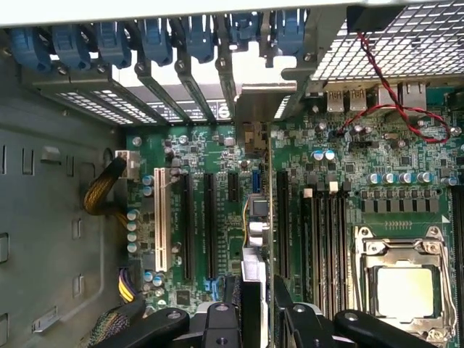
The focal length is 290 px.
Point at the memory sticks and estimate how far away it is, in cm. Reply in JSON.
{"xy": [326, 232], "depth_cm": 23.7}
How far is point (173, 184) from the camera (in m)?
0.248
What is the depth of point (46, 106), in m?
0.165
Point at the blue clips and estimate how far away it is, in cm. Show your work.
Location: (156, 40)
Opposite edges: (142, 45), (169, 39)
Span in pixels = sqrt((169 - 142)^2 + (45 - 39)^2) = 28 px
Real span: about 1.3 cm
Depth = focal length * real span / span in pixels = 290 * 1.3 / 28 = 13.5 cm
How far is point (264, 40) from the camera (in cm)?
13.5
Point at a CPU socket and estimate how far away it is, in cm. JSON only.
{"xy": [399, 286], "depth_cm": 22.8}
